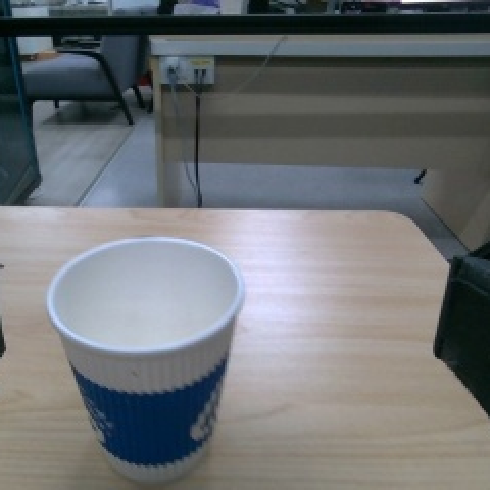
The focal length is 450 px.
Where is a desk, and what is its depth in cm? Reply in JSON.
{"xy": [362, 103], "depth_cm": 138.9}
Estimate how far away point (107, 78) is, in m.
3.143
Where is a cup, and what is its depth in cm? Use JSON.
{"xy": [148, 352], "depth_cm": 15.0}
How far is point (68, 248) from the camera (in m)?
0.390
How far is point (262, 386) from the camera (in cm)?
25.1
